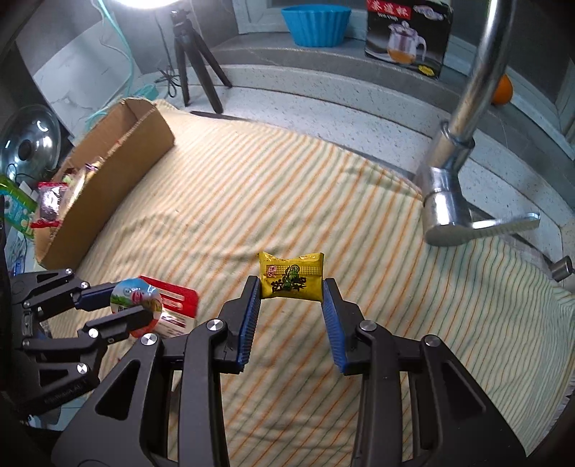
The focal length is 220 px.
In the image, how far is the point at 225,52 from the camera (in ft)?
1.046

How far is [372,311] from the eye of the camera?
145 millimetres

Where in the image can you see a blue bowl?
[315, 25]

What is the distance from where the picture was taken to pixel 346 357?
0.066 meters

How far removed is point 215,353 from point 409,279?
5.74 inches

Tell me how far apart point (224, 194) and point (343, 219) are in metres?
0.114

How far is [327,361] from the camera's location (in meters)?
0.133

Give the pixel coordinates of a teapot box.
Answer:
[408,34]

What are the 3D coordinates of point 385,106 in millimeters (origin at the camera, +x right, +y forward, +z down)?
(141, 269, -178)

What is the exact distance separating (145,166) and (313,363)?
11.10 inches

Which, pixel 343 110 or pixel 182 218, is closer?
pixel 182 218

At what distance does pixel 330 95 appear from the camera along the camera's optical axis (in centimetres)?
30.4

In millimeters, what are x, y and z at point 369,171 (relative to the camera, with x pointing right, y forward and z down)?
(77, 197, -53)

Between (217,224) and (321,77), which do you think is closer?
(217,224)

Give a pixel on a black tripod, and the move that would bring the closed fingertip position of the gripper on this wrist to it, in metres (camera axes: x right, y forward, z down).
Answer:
[194,64], offset (-0.153, 0.129, -0.296)

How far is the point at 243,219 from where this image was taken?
190mm

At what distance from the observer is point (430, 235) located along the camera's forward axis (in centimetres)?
14.8

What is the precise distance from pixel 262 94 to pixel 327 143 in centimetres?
21.5

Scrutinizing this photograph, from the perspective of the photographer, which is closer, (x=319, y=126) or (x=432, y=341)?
(x=432, y=341)

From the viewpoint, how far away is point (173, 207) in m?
0.206
